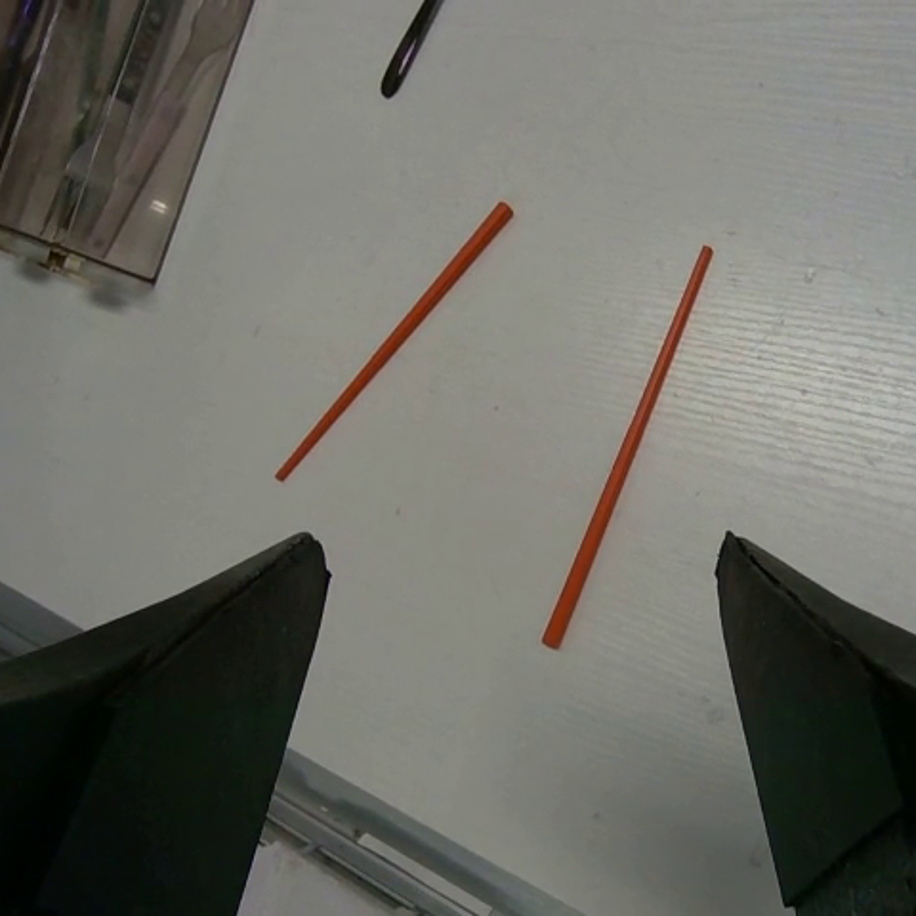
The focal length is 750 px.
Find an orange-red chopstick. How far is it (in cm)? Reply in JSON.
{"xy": [502, 214], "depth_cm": 36.5}
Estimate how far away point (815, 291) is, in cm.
30.6
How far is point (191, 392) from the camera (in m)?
0.44
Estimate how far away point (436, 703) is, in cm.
35.2
